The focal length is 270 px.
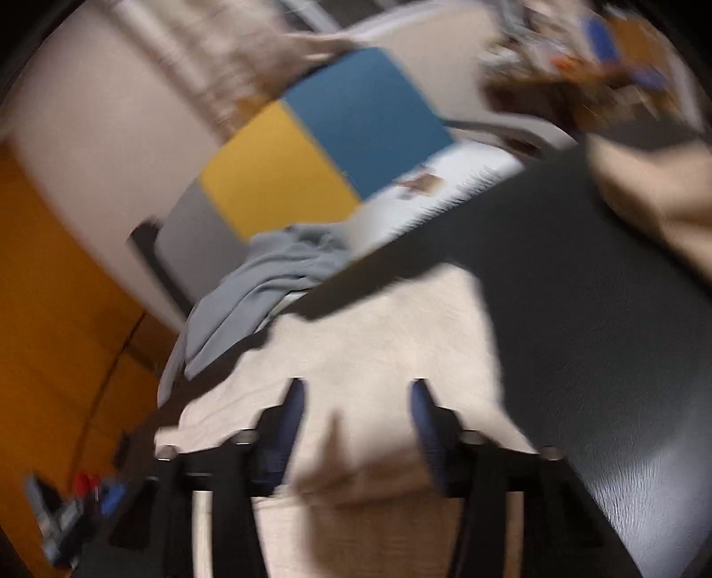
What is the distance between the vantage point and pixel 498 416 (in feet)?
0.437

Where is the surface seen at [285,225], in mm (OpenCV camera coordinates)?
(-215, -269, 794)

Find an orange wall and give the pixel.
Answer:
(53, 311)

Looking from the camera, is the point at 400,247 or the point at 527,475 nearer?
the point at 527,475

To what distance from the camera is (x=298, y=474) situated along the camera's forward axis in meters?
0.175

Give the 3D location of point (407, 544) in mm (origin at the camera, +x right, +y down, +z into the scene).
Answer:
(28, 123, 105)

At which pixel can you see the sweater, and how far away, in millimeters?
(378, 337), 222 millimeters

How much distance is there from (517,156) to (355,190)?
463 mm

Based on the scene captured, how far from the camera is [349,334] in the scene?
0.795ft

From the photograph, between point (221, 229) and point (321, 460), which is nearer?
point (321, 460)

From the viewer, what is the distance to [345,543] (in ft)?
0.399

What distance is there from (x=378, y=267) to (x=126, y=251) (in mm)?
1404

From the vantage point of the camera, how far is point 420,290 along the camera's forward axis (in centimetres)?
23.2

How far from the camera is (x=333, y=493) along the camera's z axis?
151 millimetres

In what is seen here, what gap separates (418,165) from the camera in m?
0.708

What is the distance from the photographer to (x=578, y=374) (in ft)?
0.379

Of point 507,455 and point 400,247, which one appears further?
point 400,247

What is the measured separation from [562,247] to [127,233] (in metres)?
1.540

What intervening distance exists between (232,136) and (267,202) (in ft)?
1.144
